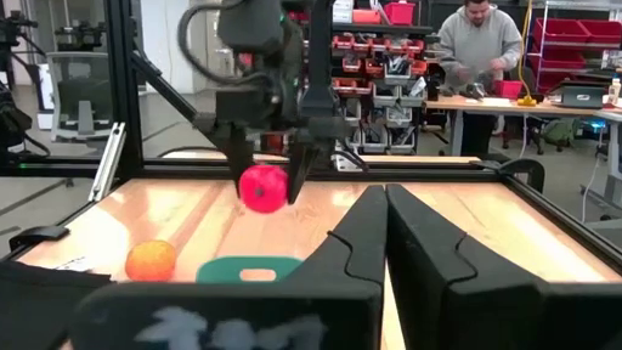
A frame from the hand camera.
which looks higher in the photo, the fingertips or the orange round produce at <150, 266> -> the fingertips
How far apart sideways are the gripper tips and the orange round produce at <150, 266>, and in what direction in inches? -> left by 8.6 inches
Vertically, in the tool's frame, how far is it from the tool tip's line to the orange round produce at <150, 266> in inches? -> down by 8.8 inches
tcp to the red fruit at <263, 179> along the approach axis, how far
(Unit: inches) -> 11.5 inches
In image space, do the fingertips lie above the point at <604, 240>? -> yes
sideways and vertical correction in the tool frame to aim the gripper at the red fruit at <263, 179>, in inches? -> left by 4.0 inches, then down by 5.7 inches
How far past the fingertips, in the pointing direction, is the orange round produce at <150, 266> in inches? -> 9.6 inches
